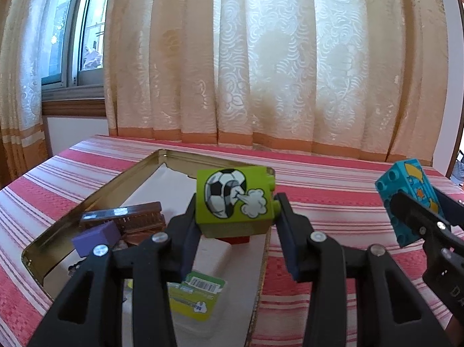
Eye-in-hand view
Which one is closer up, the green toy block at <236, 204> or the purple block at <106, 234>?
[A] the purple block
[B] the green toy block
[B] the green toy block
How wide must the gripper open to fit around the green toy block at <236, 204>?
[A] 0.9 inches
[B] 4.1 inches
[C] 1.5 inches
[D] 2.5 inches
[C] 1.5 inches
